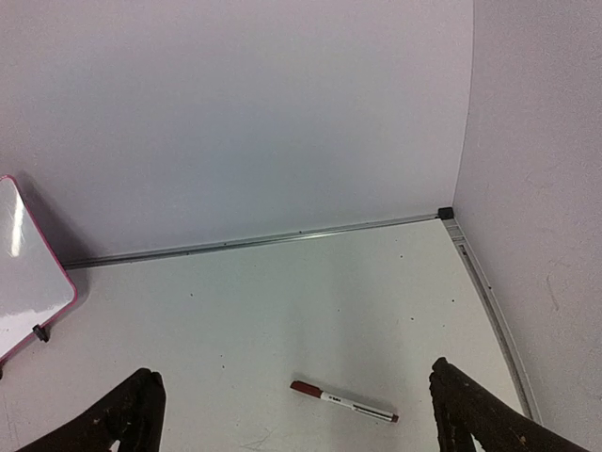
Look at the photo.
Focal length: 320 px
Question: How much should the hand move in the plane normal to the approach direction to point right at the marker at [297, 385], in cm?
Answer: Move 0.3 cm to the right and 26.7 cm down.

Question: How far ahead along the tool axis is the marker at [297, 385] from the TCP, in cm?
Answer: Still 19.2 cm.

